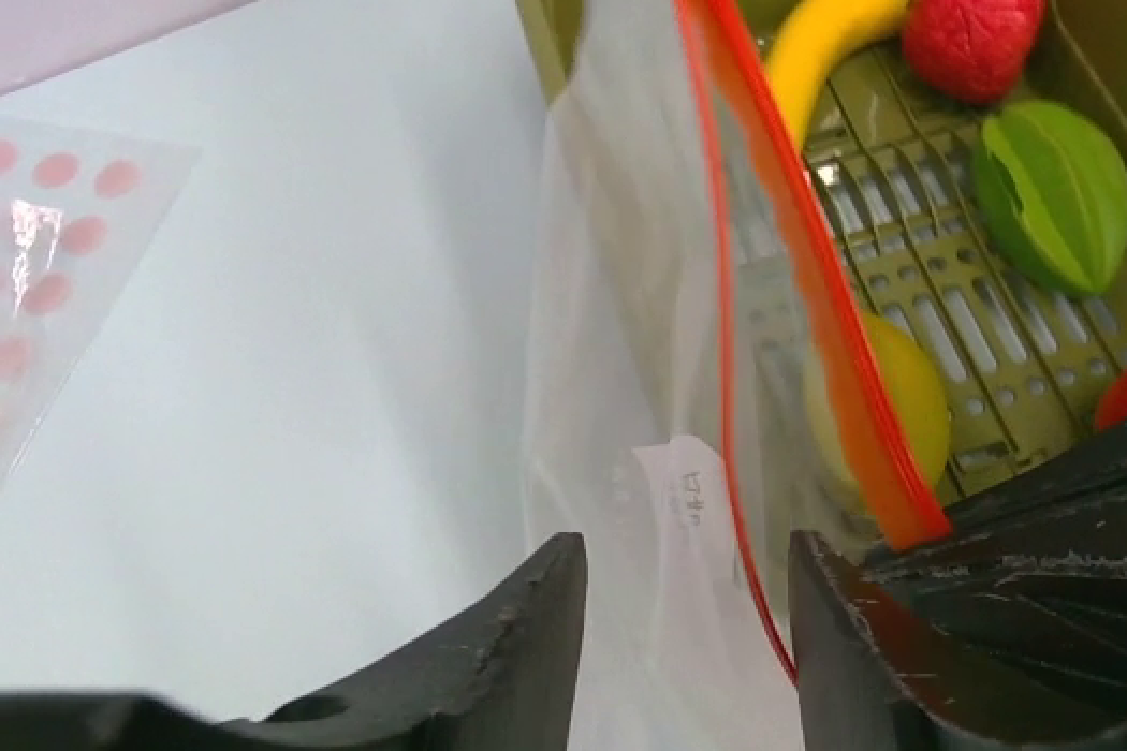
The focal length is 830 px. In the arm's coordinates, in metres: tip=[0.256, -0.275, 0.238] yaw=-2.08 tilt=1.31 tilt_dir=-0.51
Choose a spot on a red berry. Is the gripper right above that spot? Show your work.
Red berry: at (971, 28)
Going straight down, the gripper lands at: (699, 699)
Gap right in the image ≈ 0.142 m
Gap up in the image ≈ 0.308 m
Image right, in the arm's axes = (cos(yaw), sin(yaw)) = (cos(-2.08), sin(-2.08)) = (-0.487, -0.873)
Image up, in the arm's axes = (-sin(yaw), cos(yaw)) = (0.873, -0.487)
Move = gap right · image right + gap up · image up = 0.142 · (-0.487, -0.873) + 0.308 · (0.873, -0.487) = (0.200, -0.274) m
New position = tip + move = (0.256, -0.275) + (0.200, -0.274) = (0.456, -0.549) m
Distance to move = √(0.200² + (-0.274)²) = 0.339 m
Lined up (within 0.02 m)? 0.339 ≥ 0.02, so no
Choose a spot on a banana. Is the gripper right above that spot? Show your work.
Banana: at (827, 41)
Going straight down, the gripper lands at: (699, 699)
Gap right in the image ≈ 0.074 m
Gap up in the image ≈ 0.325 m
Image right, in the arm's axes = (cos(yaw), sin(yaw)) = (cos(-2.08), sin(-2.08)) = (-0.487, -0.873)
Image up, in the arm's axes = (-sin(yaw), cos(yaw)) = (0.873, -0.487)
Move = gap right · image right + gap up · image up = 0.074 · (-0.487, -0.873) + 0.325 · (0.873, -0.487) = (0.248, -0.223) m
New position = tip + move = (0.256, -0.275) + (0.248, -0.223) = (0.504, -0.498) m
Distance to move = √(0.248² + (-0.223)²) = 0.334 m
Lined up (within 0.02 m)? 0.334 ≥ 0.02, so no
